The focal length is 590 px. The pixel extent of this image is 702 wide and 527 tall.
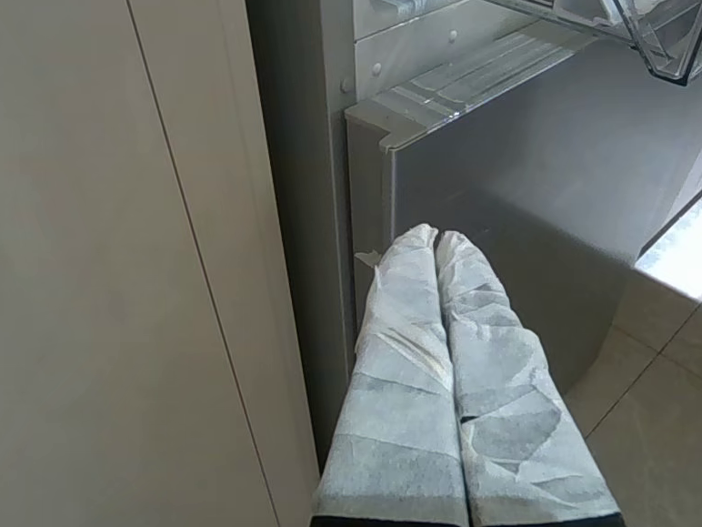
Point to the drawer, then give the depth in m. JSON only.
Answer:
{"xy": [668, 38], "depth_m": 0.403}

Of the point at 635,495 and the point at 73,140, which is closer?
the point at 73,140

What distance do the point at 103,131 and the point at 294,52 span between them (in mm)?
122

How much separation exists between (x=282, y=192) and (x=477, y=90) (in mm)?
160

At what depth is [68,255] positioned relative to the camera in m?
0.407

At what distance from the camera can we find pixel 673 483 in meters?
0.914

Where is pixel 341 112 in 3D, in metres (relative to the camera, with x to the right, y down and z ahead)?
(-0.005, -0.097, 0.384)

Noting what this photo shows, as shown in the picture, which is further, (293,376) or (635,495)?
(635,495)

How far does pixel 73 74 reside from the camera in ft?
1.087

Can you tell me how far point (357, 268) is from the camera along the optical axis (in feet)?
1.575

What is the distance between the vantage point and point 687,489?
0.902 m

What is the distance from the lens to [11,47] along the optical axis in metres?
0.316

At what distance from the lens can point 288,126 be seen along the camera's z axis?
404mm

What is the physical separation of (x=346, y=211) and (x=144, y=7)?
0.187 meters

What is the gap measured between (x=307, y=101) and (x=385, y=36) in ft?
0.205

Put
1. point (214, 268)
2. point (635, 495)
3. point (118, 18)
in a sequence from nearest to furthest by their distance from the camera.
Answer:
point (118, 18), point (214, 268), point (635, 495)

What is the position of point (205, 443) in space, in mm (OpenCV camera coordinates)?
(-141, 177, 580)

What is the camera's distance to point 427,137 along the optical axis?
0.402 meters
